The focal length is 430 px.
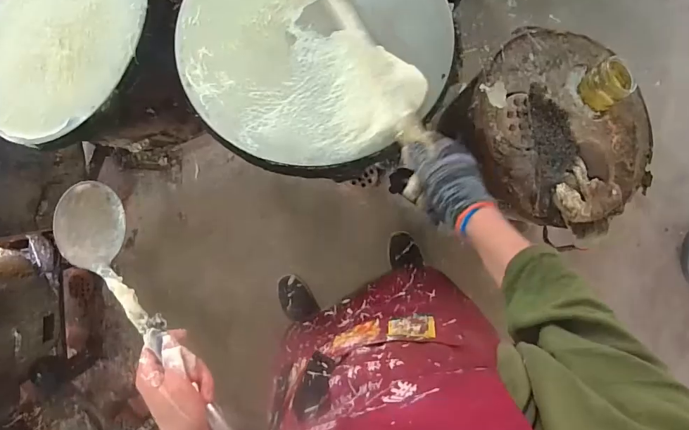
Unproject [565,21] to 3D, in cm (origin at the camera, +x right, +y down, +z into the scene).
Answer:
(84.9, -73.3, 136.5)

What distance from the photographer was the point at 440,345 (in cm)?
51.6

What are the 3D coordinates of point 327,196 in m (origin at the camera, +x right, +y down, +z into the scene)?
(-0.054, -0.060, 1.402)

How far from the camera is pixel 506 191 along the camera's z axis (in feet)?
2.342

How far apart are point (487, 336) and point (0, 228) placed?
1.033 meters

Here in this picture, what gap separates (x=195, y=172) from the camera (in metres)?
1.357

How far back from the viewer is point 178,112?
0.846 metres

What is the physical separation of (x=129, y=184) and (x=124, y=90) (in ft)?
2.800

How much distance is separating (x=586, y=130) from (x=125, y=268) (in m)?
1.428

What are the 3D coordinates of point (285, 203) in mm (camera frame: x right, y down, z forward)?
(-190, -36, 1385)

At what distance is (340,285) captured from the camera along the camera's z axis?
4.752ft

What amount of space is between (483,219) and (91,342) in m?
1.514

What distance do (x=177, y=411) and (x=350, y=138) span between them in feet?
1.284

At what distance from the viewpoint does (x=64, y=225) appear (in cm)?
38.7

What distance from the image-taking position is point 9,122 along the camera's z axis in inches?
21.69

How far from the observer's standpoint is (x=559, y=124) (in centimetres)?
67.5

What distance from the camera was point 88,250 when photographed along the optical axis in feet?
1.358
